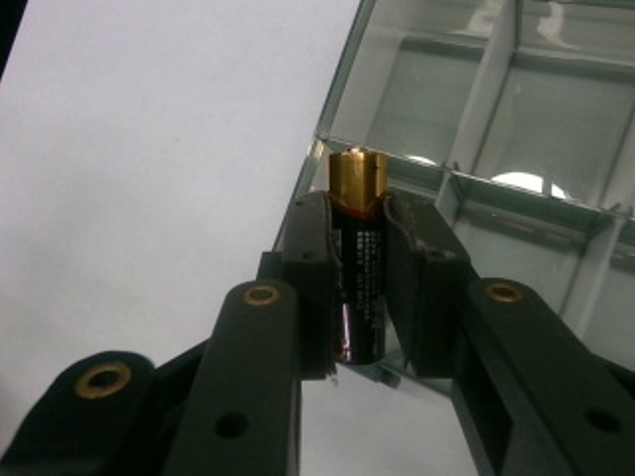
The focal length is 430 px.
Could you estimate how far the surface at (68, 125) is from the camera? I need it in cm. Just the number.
27.7
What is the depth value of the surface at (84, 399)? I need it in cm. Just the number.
5.5
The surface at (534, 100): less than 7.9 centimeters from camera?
Nope.
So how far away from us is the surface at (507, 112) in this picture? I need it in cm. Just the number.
16.9
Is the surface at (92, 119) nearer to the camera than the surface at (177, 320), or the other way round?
surface at (177, 320)
